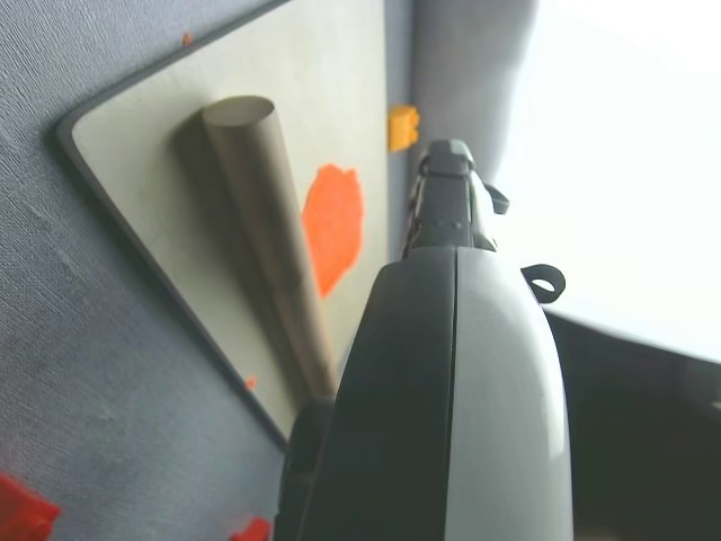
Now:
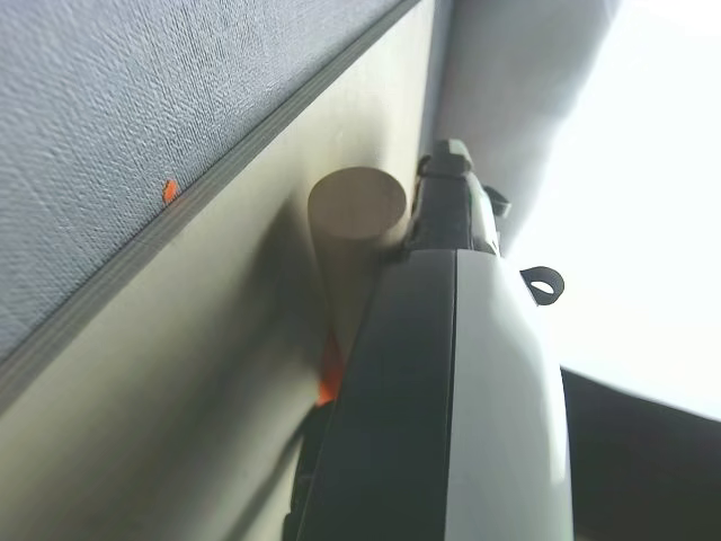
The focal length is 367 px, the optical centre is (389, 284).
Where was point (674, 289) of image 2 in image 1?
[644, 225]
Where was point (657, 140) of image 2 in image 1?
[603, 78]
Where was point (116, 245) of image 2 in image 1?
[160, 56]
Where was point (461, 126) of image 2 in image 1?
[432, 78]
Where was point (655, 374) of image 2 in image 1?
[641, 319]
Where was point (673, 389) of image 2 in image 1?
[661, 334]
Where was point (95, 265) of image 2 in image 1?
[151, 61]
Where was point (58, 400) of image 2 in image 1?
[133, 110]
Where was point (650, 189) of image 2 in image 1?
[605, 126]
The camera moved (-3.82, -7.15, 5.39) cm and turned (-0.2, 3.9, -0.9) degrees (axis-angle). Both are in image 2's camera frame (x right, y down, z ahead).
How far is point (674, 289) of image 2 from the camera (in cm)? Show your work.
Same point in image 1: (644, 225)
Lens distortion: too large to triangulate
Depth ≈ 39.0 cm
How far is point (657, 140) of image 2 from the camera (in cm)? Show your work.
Same point in image 1: (603, 78)
Lens distortion: too large to triangulate
Depth ≈ 28.5 cm
